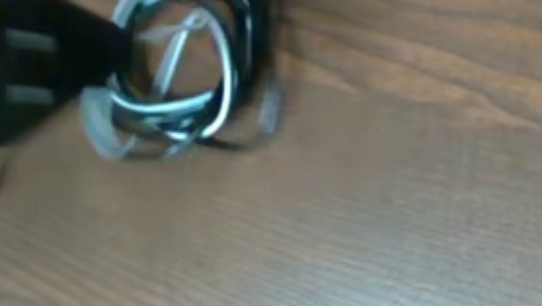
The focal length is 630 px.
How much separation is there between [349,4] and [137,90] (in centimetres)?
15.3

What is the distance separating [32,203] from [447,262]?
11.48 inches

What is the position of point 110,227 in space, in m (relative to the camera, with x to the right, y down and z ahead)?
(-0.100, 0.048, 0.424)

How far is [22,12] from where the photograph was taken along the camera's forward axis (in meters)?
0.237

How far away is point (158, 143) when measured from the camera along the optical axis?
41.7 cm

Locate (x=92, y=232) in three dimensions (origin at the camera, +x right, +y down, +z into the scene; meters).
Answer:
(-0.112, 0.052, 0.430)

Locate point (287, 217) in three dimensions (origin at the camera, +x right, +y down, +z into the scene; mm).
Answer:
(11, 37, 362)

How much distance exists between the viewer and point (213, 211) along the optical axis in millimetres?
387

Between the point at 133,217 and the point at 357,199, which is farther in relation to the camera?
the point at 133,217

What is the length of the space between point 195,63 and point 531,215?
0.744 ft

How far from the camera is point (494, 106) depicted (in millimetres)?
314

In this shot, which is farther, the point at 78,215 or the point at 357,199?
the point at 78,215

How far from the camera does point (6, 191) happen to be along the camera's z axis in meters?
0.476

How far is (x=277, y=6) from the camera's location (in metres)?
0.390

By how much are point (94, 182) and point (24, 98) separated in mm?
191

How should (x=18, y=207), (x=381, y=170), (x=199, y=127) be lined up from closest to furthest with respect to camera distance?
(x=381, y=170), (x=199, y=127), (x=18, y=207)

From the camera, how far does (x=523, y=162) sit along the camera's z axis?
0.989 ft

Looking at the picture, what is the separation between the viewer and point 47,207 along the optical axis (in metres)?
0.453

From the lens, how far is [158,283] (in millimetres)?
398

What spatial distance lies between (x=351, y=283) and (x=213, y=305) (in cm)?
8.8

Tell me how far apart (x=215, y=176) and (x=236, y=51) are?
0.248 ft

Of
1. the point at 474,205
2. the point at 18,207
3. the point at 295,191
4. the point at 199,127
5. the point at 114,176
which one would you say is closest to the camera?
the point at 474,205

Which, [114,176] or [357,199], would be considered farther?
[114,176]
